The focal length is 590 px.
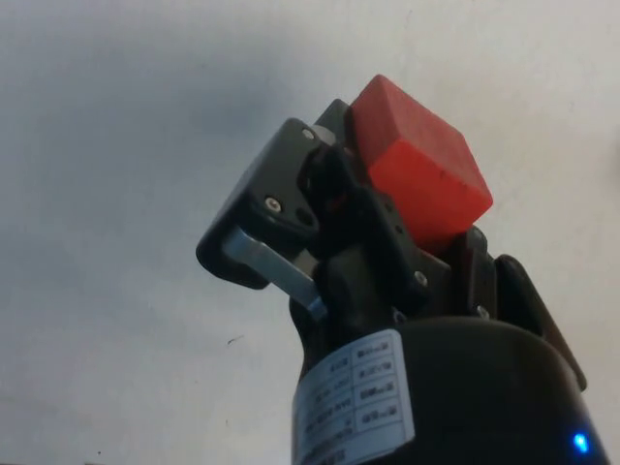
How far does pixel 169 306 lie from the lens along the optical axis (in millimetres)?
461

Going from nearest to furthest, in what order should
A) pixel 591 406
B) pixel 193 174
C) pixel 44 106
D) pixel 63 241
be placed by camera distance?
pixel 44 106, pixel 193 174, pixel 63 241, pixel 591 406

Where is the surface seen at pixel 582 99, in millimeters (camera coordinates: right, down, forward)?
(172, -91, 377)

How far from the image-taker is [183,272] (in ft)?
1.440

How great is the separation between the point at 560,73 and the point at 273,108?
177 mm

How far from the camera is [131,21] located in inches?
12.46

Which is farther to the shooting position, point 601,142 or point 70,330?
point 70,330

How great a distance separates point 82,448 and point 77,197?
307mm

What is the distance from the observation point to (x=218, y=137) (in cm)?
36.7

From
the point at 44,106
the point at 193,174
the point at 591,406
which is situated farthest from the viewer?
the point at 591,406

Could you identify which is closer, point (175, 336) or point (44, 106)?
point (44, 106)

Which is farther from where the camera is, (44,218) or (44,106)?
(44,218)

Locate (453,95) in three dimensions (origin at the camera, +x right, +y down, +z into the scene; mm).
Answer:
(88, -91, 366)

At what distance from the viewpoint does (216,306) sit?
18.37 inches

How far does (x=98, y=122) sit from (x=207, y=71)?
0.242 feet

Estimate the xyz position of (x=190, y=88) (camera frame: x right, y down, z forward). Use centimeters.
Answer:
(-7.1, -9.0, 34.5)

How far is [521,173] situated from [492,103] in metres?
0.065

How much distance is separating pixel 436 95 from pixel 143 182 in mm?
194

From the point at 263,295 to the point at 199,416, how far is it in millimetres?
172

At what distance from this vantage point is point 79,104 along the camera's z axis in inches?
13.54

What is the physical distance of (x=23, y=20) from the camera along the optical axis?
0.311 meters

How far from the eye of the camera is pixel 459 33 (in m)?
0.340

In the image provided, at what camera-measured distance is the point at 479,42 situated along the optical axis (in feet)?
1.130
